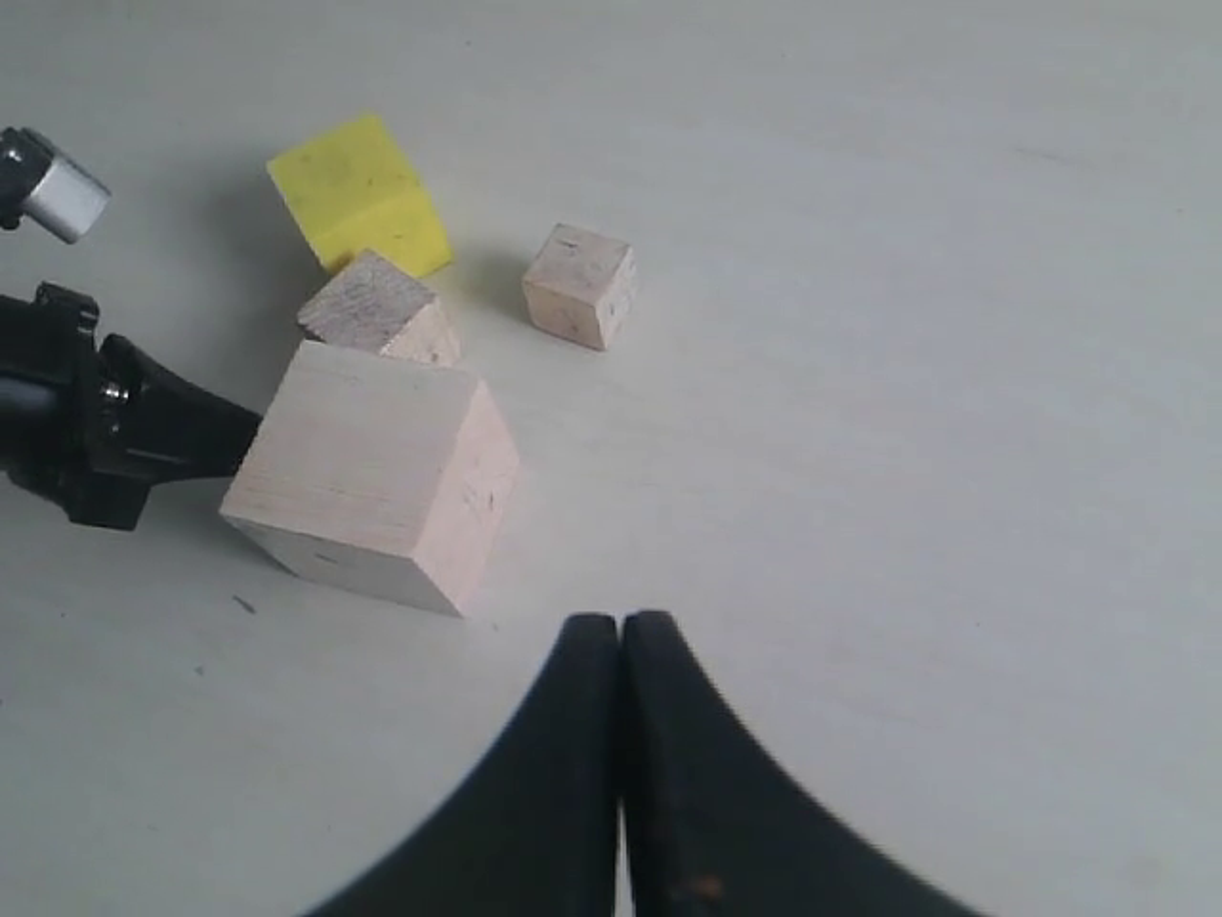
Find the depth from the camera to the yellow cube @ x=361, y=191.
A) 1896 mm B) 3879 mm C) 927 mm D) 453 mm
D)

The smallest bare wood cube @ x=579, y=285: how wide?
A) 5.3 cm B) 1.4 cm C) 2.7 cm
A)

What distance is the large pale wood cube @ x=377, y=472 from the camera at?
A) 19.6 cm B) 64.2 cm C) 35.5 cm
C)

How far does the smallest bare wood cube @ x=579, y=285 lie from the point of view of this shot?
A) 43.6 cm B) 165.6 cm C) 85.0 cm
A)

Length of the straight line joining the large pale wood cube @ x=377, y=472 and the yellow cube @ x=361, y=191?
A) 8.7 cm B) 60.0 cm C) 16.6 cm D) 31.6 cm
C)

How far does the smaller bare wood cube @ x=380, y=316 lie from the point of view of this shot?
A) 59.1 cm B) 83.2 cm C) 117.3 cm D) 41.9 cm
D)

